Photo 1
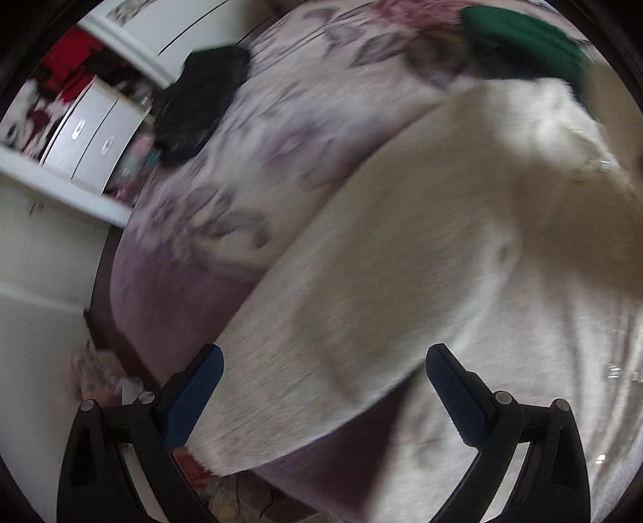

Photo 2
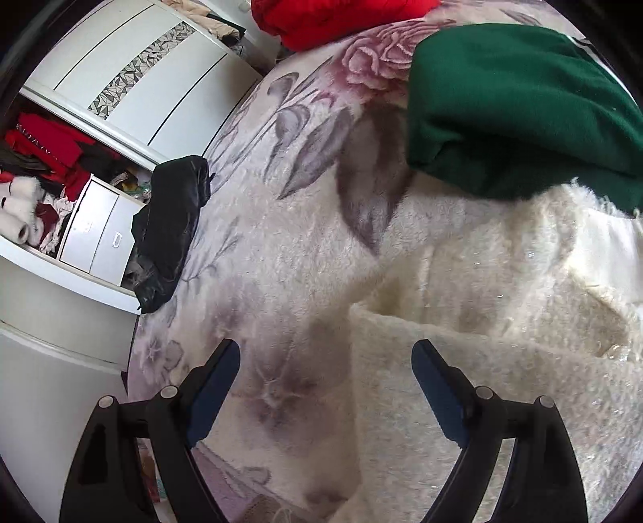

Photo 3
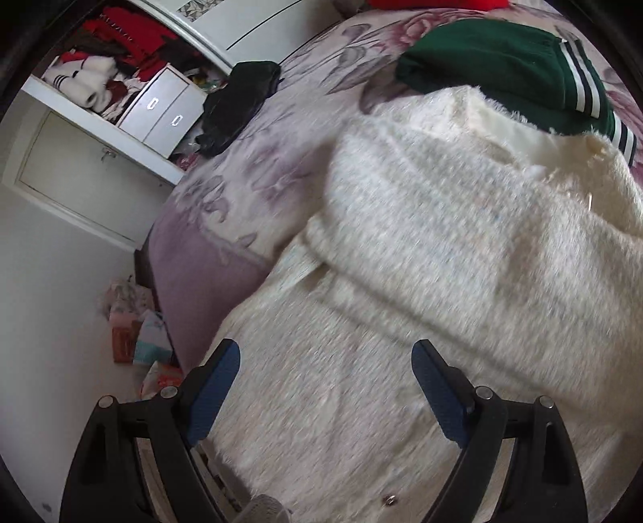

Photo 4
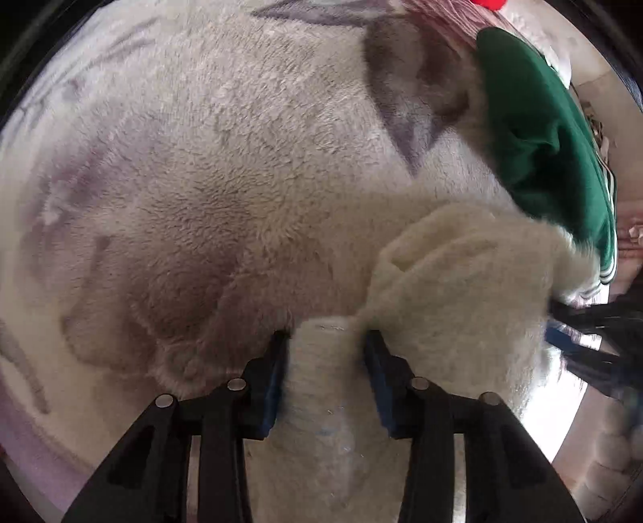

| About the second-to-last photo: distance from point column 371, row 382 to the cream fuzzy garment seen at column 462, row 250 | 0.138 meters |
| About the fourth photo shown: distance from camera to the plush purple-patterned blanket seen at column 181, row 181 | 0.111 meters |
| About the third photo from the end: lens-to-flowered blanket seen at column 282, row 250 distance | 0.288 meters |
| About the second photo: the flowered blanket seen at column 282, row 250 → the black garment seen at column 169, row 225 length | 0.348 meters |
